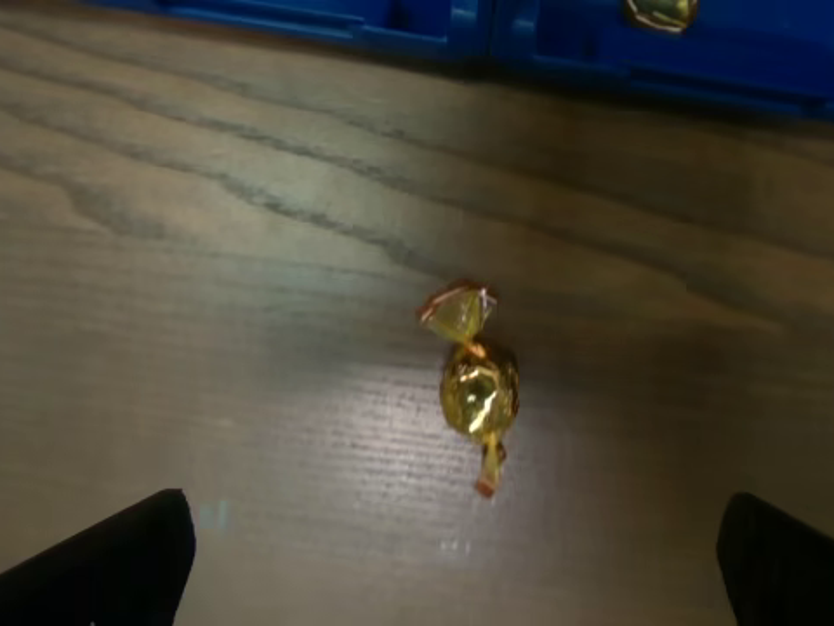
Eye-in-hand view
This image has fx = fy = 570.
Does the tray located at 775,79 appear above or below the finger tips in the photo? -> above
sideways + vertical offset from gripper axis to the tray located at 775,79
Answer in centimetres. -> 6.9 cm right and 6.1 cm up
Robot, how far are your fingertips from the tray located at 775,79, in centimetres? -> 11.3 cm
